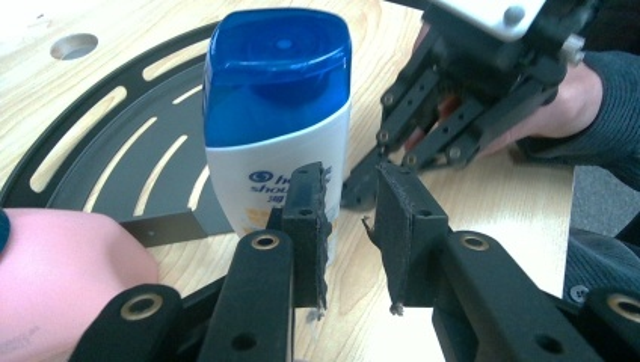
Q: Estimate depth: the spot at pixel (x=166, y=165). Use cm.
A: The spot at pixel (x=166, y=165) sits about 27.5cm away.
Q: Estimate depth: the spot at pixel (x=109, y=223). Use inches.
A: The depth is 6.8in.
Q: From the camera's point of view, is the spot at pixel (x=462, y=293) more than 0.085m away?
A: No
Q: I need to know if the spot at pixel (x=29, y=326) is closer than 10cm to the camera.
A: No
